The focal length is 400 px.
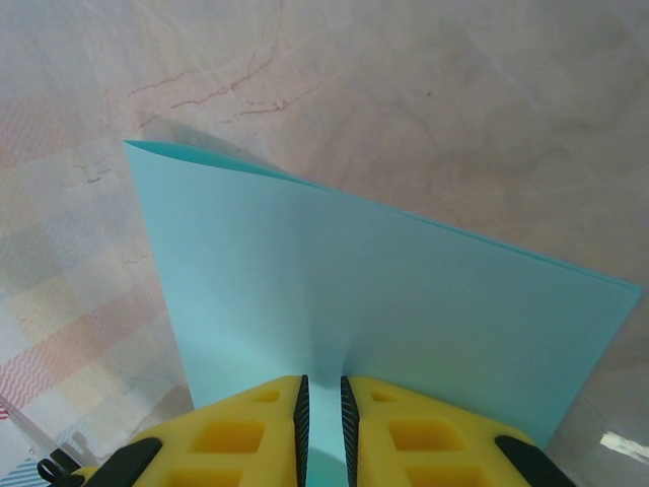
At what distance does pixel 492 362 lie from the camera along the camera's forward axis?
6.7 centimetres

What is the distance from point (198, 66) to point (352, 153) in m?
0.034

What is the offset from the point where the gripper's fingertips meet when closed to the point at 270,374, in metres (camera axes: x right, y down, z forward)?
(-0.015, 0.001, 0.018)

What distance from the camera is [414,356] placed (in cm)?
7.6

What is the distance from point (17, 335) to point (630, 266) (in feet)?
1.159

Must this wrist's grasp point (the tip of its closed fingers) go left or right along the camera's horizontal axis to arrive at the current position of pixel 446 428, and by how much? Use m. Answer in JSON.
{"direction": "right", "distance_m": 0.020}

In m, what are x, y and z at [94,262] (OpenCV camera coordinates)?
(-0.081, 0.006, 0.142)

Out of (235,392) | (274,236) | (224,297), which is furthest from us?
(235,392)

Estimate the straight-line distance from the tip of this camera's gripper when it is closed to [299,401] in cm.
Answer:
1.4

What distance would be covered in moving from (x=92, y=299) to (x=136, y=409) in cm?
7.3

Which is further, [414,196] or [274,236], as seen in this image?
[274,236]

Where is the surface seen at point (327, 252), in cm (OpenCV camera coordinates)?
(0.1, 0.1, 7.4)

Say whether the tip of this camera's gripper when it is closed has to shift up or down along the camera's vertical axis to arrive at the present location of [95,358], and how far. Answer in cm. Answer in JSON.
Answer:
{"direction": "down", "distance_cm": 2.2}

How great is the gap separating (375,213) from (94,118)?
7.8 cm

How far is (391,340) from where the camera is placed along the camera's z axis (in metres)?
0.077

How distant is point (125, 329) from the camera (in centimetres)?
15.7

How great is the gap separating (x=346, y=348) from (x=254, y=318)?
0.027 metres

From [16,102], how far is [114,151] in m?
0.046

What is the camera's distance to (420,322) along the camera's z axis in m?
0.071

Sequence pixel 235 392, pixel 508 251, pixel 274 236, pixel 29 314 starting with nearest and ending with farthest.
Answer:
pixel 508 251, pixel 274 236, pixel 235 392, pixel 29 314

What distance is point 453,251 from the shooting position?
0.061 meters

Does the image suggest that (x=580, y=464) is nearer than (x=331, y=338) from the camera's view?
Yes

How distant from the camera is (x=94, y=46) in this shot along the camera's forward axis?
0.086 m

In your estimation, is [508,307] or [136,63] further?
[136,63]

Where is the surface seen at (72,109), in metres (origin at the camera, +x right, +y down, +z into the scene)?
(-0.064, -0.035, 0.103)

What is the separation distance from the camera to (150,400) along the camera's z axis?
0.596ft

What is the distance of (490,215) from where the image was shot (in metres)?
0.055
